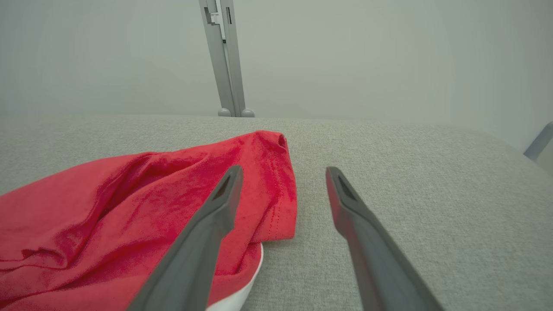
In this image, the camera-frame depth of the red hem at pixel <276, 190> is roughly 0.170 m.
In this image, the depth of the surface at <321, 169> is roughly 0.238 m.
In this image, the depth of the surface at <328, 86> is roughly 0.583 m.
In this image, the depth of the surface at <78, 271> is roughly 0.127 m.
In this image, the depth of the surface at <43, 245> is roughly 0.123 m.
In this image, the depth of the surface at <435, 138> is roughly 0.297 m.
